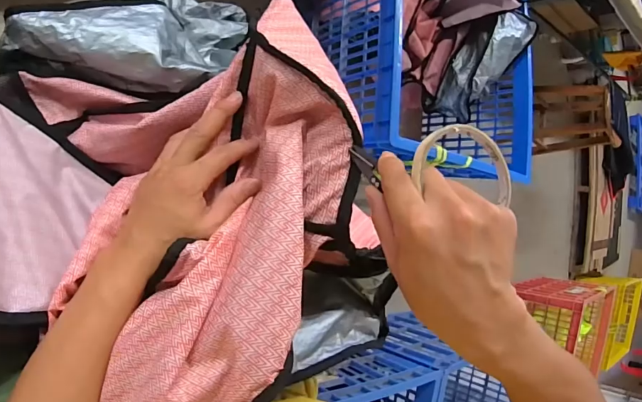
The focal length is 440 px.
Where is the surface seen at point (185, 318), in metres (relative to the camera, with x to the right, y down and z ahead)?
(-0.101, 0.090, 0.310)

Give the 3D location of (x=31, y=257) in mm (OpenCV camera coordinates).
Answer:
(-254, 54, 322)

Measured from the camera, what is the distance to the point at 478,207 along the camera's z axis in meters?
0.263

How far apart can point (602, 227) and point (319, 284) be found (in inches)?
109.41

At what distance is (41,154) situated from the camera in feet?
1.246

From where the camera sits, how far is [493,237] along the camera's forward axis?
26.1 cm

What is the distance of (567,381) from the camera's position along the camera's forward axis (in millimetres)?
282

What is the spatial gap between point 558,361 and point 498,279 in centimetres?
9.7

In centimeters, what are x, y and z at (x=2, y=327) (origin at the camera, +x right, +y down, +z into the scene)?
(-27.2, 11.5, 29.2)

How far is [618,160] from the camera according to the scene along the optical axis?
2.573m

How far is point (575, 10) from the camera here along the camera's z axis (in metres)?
1.785

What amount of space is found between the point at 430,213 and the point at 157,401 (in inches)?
9.19

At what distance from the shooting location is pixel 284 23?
425 millimetres

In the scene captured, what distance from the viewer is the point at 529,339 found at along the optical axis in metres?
0.269

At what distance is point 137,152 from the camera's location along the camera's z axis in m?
0.420
